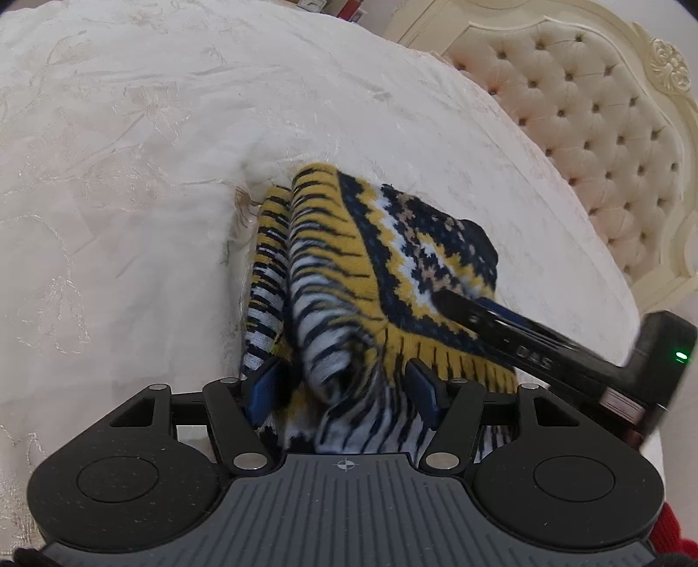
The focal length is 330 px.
The bed at (131, 175) lies at roughly 15.1 cm from the camera.
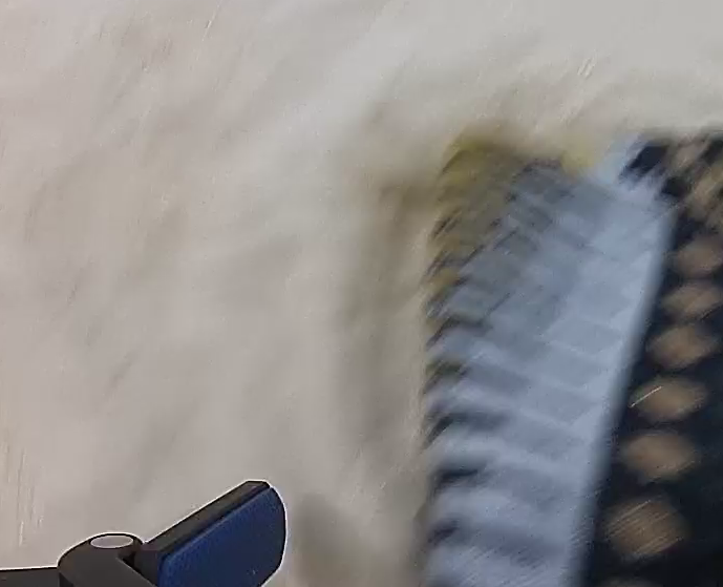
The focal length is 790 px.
The white furry bedcover at (125, 139) lies at roughly 20.3 cm from the camera.
